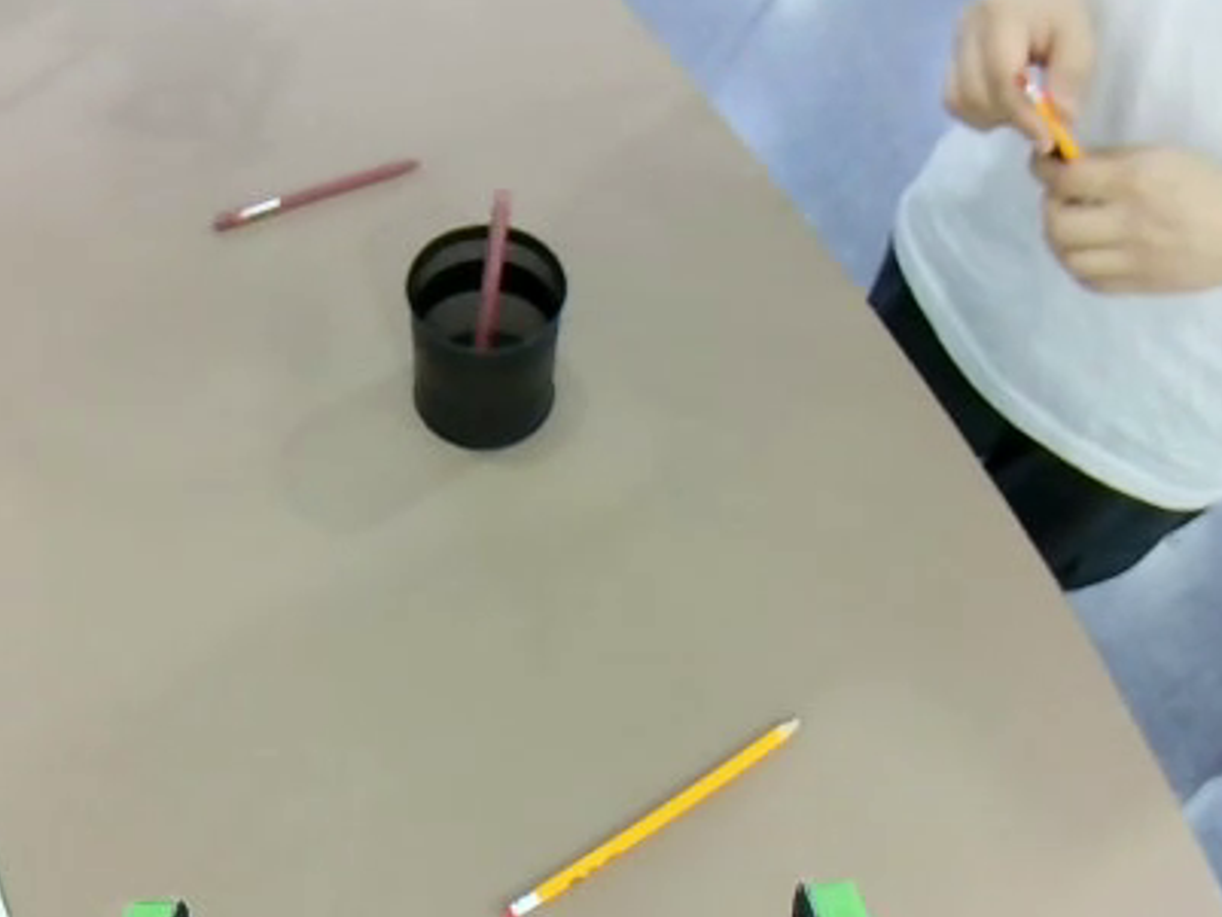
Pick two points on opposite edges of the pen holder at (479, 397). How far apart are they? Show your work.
True size ≈ 7.3 cm
Opposite edges: (412, 338), (556, 338)
Apparent size = 556 - 412 = 144 px
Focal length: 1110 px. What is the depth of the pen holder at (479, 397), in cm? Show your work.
Depth = focal length · true size / apparent size = 1110 · 7.3 / 144 = 56.3 cm
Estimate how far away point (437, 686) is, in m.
0.570
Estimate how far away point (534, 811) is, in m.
0.546
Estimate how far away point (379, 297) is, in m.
0.664
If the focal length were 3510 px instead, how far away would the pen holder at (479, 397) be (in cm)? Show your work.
Depth = focal length · true size / apparent size = 3510 · 7.3 / 144 = 177.9 cm
